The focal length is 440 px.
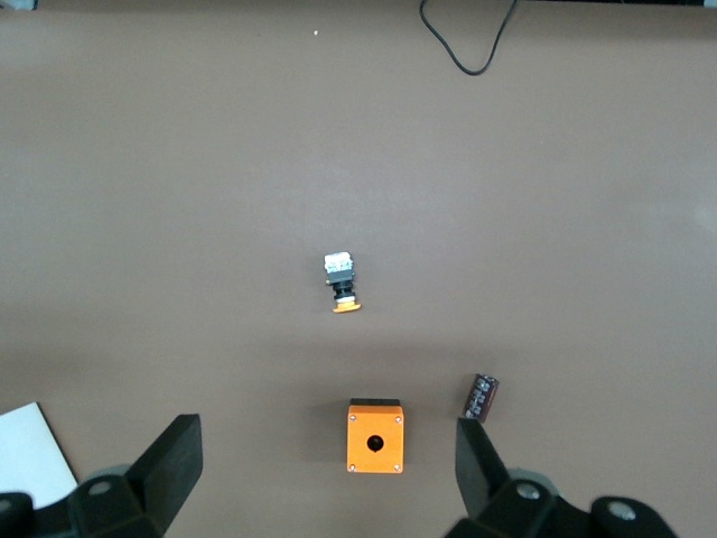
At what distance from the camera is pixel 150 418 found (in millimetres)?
627

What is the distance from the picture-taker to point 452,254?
2.009 ft

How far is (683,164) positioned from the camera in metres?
0.603

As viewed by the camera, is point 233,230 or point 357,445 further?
point 233,230

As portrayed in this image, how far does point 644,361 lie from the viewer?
24.09 inches

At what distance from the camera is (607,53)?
600mm

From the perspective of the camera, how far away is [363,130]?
1.998 feet

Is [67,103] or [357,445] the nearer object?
[357,445]

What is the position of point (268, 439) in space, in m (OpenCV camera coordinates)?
(-0.135, 0.245, 0.625)

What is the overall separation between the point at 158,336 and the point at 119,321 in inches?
2.43

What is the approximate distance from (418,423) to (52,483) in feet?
1.697

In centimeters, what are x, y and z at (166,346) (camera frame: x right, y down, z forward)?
(-28.2, 11.0, 62.4)

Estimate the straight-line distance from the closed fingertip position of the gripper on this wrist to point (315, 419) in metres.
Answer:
0.488

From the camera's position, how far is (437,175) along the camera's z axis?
609mm

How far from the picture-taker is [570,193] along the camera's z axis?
607 millimetres

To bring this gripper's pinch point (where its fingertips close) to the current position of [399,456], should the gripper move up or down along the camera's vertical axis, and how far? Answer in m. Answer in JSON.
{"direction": "down", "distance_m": 0.181}

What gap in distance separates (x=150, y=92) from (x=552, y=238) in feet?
1.991

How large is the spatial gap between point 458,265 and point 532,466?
0.310 m

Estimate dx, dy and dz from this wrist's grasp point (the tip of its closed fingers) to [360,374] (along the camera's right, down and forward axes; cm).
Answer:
(0.9, 8.9, 45.6)

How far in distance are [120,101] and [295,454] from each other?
0.565 meters

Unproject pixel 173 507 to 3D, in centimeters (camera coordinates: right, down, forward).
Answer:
(-5.6, 7.0, 12.7)

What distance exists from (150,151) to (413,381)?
1.637 feet

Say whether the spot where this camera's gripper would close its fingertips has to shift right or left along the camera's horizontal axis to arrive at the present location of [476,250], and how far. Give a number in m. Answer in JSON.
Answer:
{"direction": "right", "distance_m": 0.173}

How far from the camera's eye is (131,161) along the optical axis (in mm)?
616
